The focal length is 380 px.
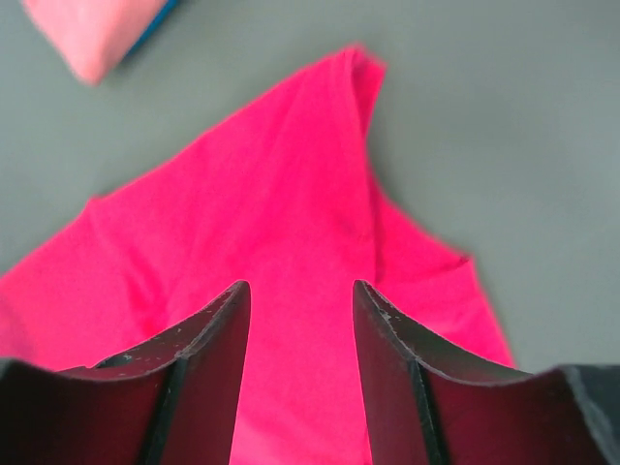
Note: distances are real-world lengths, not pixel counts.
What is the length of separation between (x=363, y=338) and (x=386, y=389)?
31mm

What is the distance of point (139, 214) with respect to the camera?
0.936 feet

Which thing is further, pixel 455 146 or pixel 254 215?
pixel 254 215

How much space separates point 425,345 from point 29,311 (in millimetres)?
393

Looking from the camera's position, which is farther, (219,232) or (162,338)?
(219,232)

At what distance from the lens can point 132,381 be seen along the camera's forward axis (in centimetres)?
5.0

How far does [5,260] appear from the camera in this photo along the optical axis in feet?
1.173

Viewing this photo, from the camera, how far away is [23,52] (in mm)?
314

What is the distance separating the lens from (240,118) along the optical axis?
0.246m

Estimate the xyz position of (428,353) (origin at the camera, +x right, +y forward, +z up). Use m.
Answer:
(0.025, 0.081, -0.025)

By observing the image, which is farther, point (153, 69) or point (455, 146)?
point (153, 69)

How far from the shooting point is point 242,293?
0.128 meters

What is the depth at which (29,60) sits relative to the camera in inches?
12.35

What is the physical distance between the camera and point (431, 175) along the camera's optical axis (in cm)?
22.2

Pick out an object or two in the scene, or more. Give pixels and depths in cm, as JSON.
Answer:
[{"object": "folded salmon shirt", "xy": [93, 28], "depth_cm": 23.7}, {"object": "cloth", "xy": [261, 193], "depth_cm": 24.9}]

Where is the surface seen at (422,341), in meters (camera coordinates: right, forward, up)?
(0.026, 0.088, -0.025)

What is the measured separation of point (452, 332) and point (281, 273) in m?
0.113

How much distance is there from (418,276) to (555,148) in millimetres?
100
